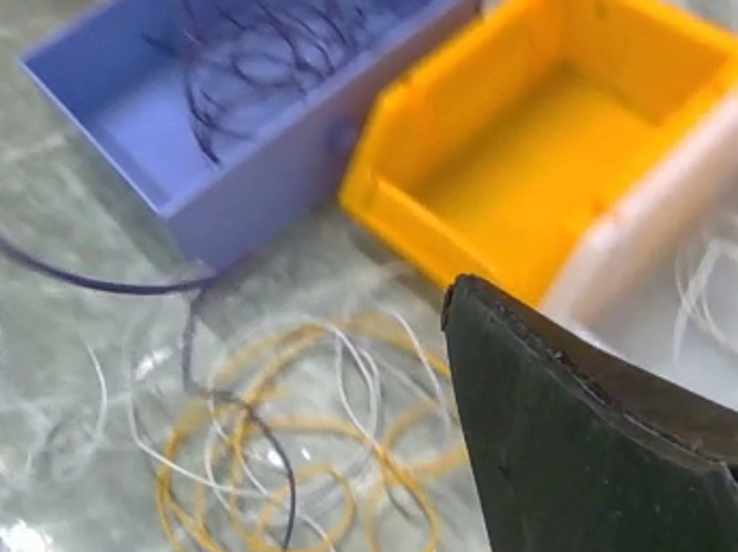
Prompt: Which side should I shove the blue bin near [112, 71] from, right or left, so it slides out of the frame across the closer side edge?
Response: Right.

Prompt: Is the yellow bin near [505, 142]'s pixel x-coordinate greater than half the image width?
Response: Yes.

Prompt: Does the right side of the frame lie nearer to the yellow bin near [505, 142] than the left side does?
Response: Yes.

